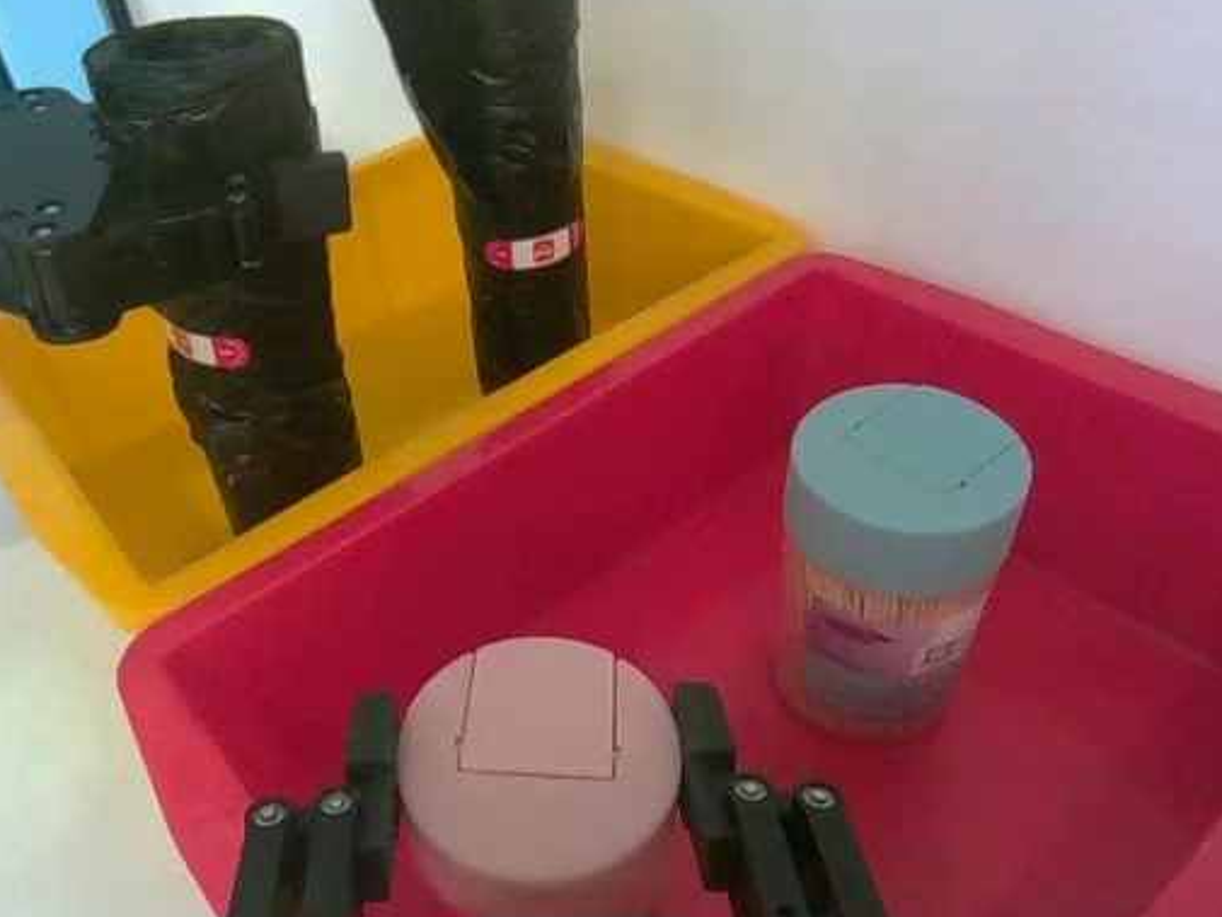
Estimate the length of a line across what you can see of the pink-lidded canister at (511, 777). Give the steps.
Actual span ~ 4.7 cm
Endpoints: (398, 777), (681, 777)
Span in pixels = 681 - 398 = 283 px
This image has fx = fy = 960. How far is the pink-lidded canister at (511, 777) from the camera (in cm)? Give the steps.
Depth = focal length * actual span / span in pixels = 960 * 4.7 / 283 = 15.9 cm
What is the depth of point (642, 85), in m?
0.35
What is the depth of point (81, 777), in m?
0.27
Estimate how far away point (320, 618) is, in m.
0.23
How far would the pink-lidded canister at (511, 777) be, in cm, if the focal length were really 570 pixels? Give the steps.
Depth = focal length * actual span / span in pixels = 570 * 4.7 / 283 = 9.5 cm
